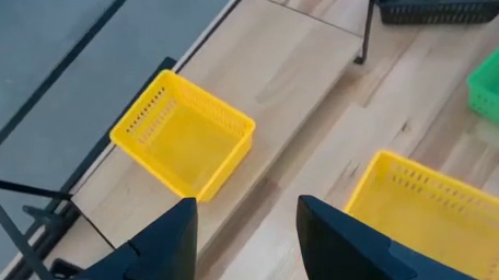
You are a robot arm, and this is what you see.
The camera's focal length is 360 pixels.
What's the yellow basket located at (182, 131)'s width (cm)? 15.1 cm.
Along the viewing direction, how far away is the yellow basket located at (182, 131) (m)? 0.482 m.
